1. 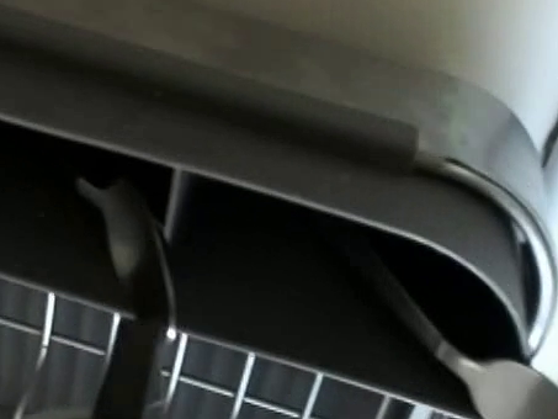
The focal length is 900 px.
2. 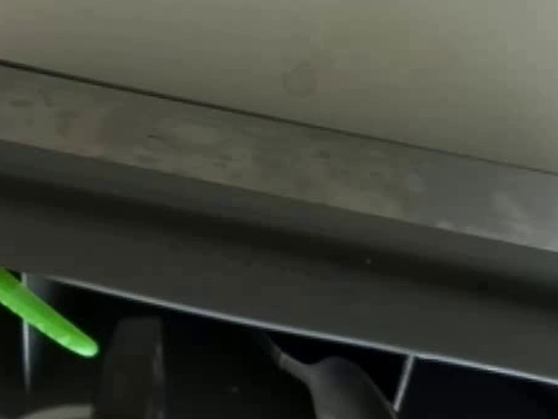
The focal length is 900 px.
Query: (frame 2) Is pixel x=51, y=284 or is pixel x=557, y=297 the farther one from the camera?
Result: Pixel x=51, y=284
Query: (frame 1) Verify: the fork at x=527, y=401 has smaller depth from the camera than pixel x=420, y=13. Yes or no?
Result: Yes
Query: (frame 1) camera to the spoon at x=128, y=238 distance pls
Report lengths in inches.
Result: Roughly 10.0 in
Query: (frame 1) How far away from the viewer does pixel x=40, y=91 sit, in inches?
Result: Roughly 8.7 in
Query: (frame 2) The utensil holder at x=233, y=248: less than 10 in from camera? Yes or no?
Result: Yes
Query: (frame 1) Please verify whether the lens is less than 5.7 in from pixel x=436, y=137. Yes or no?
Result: No
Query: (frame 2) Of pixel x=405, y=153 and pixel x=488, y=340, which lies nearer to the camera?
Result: Pixel x=488, y=340
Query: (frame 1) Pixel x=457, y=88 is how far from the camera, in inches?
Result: Roughly 11.6 in
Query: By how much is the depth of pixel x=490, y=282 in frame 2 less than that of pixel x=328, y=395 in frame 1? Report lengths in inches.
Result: 7.2 in
